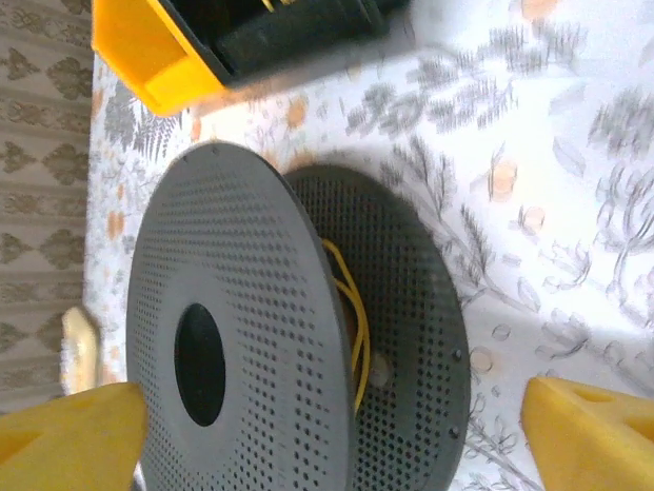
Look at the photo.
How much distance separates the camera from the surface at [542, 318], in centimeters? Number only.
13.7
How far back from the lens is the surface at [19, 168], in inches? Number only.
25.3
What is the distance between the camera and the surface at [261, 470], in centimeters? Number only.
14.0
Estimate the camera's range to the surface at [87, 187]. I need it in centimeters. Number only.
70.6
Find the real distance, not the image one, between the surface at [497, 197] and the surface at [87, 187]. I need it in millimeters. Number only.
736
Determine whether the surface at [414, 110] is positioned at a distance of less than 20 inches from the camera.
yes
